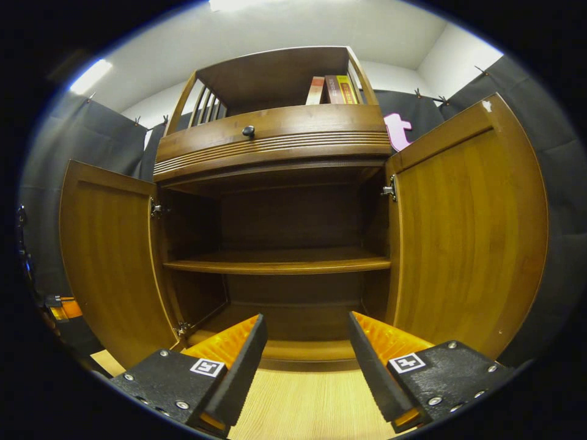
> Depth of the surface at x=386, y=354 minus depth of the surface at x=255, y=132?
-11.7 inches
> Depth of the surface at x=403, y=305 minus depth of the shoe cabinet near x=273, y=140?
-3.0 inches
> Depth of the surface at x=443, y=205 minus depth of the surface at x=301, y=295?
-21.0 inches
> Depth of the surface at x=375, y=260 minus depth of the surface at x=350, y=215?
-12.1 inches
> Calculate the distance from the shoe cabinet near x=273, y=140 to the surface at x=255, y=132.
2.0 inches
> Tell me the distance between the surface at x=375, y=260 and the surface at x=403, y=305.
5.1 inches
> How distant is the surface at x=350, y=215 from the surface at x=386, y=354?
25.4 inches
